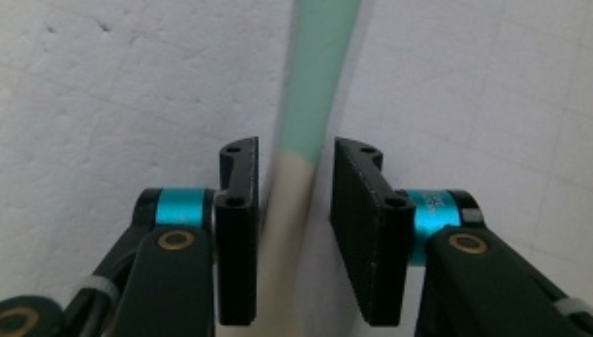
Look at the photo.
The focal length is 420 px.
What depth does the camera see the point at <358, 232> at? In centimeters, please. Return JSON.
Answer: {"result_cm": 8.1}
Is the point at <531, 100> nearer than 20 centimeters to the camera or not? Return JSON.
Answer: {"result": true}
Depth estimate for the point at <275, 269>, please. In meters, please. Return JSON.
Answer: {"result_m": 0.101}
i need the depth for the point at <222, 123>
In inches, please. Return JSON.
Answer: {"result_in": 4.4}
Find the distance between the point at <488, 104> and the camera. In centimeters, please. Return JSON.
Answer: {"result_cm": 12.3}
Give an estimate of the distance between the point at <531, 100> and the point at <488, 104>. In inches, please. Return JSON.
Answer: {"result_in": 0.5}
